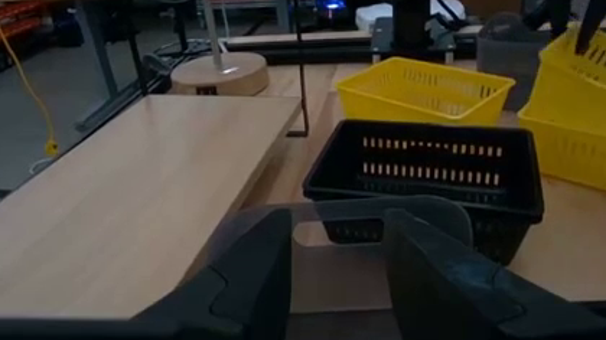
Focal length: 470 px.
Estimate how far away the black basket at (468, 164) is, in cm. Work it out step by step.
Physical size ≈ 17.0 cm
Edge pixels: (332, 136), (542, 206)
Size in pixels = √((542 - 332)² + (206 - 136)²) = 221 px
Distance = focal length · physical size / size in pixels = 470 · 17.0 / 221 = 36.2 cm
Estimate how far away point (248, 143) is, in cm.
42.8
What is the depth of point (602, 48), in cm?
44.0
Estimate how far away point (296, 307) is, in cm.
31.4
